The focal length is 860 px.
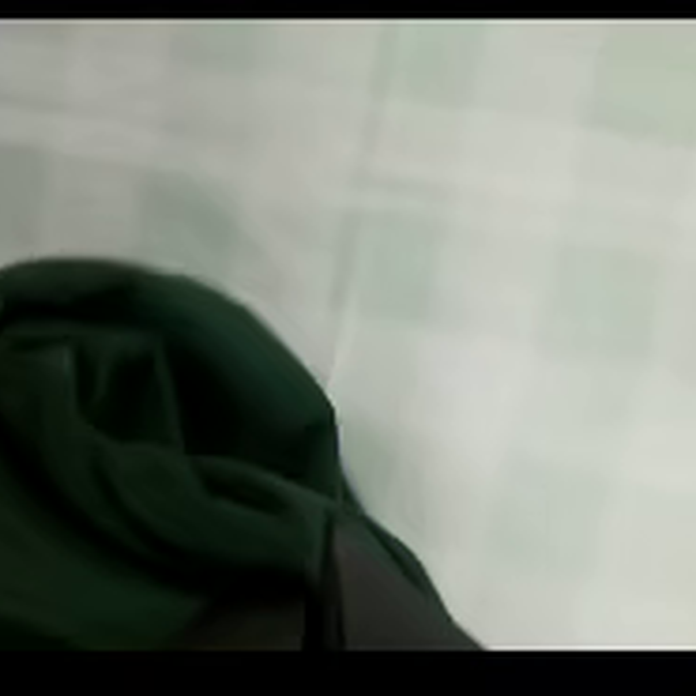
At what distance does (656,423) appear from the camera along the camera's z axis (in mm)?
324

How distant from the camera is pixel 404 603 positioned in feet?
0.482

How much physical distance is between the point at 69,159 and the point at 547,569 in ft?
0.799

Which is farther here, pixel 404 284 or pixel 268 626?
pixel 404 284

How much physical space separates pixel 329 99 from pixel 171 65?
0.061 m

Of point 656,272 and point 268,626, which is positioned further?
point 656,272

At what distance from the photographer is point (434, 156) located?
1.071 feet

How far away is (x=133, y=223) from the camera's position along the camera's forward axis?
1.111 ft

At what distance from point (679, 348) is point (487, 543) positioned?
0.102 meters

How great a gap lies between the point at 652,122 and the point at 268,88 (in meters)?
0.140

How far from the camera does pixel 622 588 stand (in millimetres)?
327

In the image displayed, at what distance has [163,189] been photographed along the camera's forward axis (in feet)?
1.103

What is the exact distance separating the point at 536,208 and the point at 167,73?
147 millimetres

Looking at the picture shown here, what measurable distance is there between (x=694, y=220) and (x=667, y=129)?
0.034 meters

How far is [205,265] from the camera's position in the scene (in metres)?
0.339

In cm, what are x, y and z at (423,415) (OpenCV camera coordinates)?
(2.9, 2.6, 33.4)

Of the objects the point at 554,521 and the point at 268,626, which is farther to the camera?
the point at 554,521

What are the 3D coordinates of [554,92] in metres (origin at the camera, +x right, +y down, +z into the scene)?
(0.074, -0.092, 0.319)

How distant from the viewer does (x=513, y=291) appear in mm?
328

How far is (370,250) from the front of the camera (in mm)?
333

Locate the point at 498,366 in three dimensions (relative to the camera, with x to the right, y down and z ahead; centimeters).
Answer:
(5.7, 0.7, 33.0)
